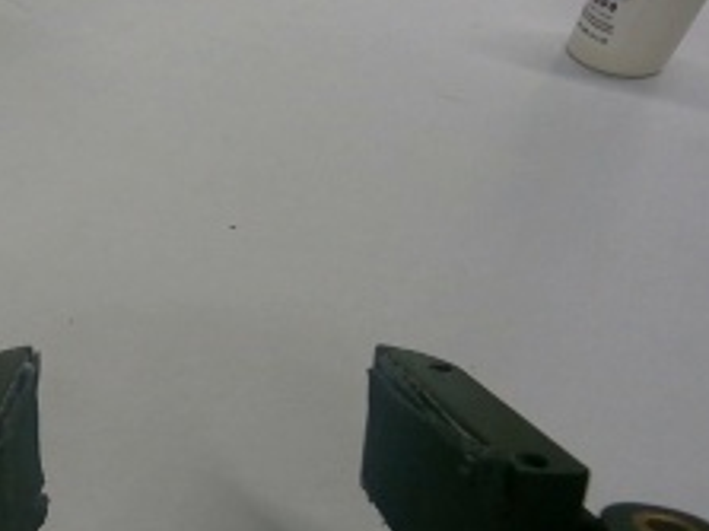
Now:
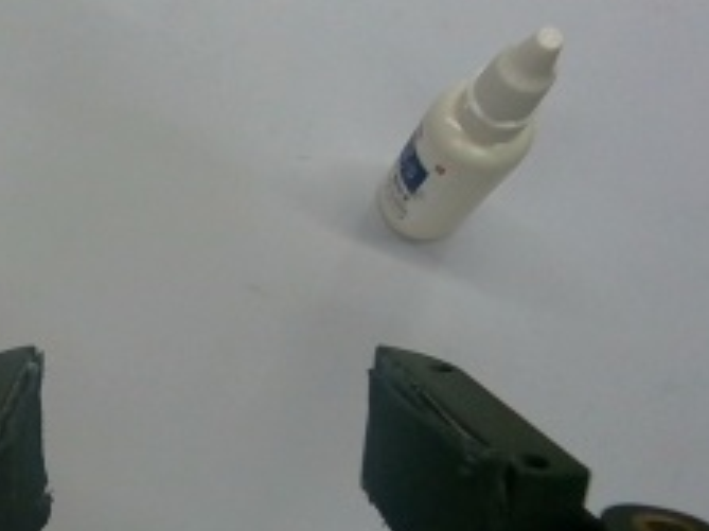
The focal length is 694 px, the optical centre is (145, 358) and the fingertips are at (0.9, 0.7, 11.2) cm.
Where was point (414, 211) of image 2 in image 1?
[620, 31]
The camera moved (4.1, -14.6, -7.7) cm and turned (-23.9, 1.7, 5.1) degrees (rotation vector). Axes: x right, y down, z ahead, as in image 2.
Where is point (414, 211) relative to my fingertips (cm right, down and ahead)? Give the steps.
Match in image 1: (620, 31)
Lens distortion: small
Corrected for the turn = (620, 31) rotated by (23.9, -1.7, -5.1) degrees = (712, -493)
Disparity in y = -493 − 211 = -704 px
Pixels from centre = -493 − 358 = -851 px
Depth = (focal length × move down − pixels from centre × move ahead) / disparity = (694 × (-14.6) − (-851) × (-7.7)) / (-704) = (-10132.4 − 6552.7) / (-704) = -16685.1 / (-704) = 23.7 cm
Right of the camera = (x − centre x) × depth / focal length = (414 − 145) × 23.7 / 694 = 9.2 cm
Down from the camera = (y − centre y) × depth / focal length = (211 − 358) × 23.7 / 694 = -5.0 cm
From the fingertips = (right, down, depth) − fingertips = (9.2, -5.0, 23.7) − (0.9, 0.7, 11.2) = (8.3, -5.7, 12.5) cm
Between the fingers? no
